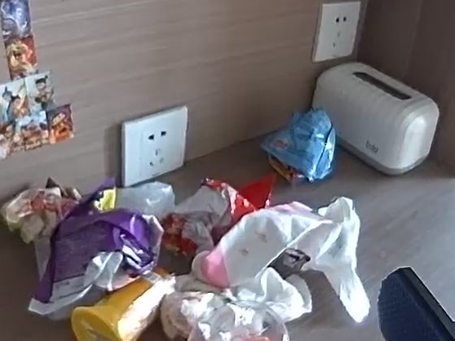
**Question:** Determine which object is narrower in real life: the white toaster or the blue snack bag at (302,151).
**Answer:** blue snack bag

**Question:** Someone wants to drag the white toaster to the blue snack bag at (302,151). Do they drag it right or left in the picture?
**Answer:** left

